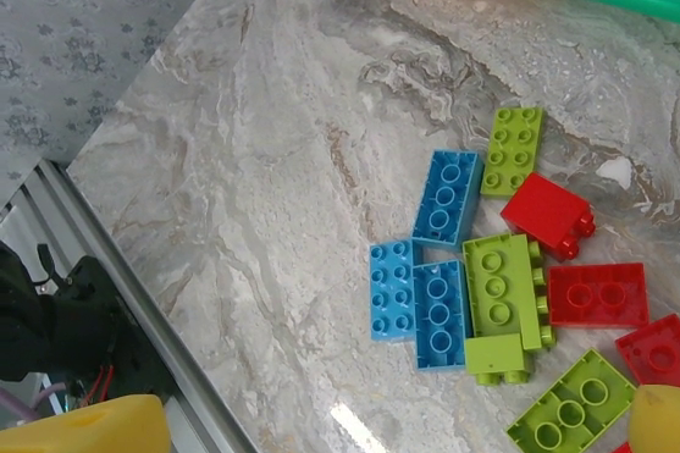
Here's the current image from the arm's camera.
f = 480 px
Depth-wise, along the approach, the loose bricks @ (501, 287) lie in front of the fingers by 0.18 m.
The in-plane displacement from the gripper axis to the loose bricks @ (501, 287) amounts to 0.07 m to the right and 0.08 m down.
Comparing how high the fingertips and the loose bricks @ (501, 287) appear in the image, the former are lower.
